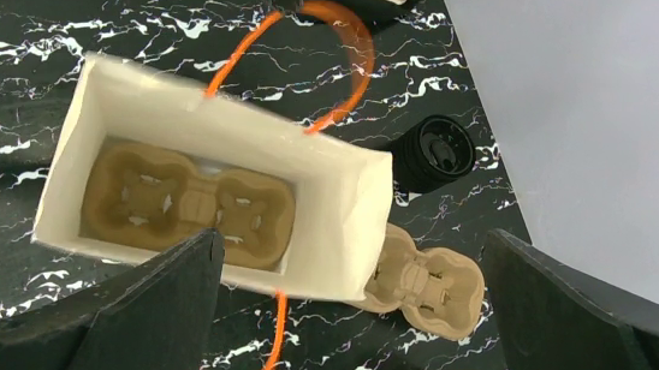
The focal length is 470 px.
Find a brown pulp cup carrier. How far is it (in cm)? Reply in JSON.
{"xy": [437, 286], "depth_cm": 63.7}
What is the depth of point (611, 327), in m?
0.075
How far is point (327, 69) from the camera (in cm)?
66.5
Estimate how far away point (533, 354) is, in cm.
10.7
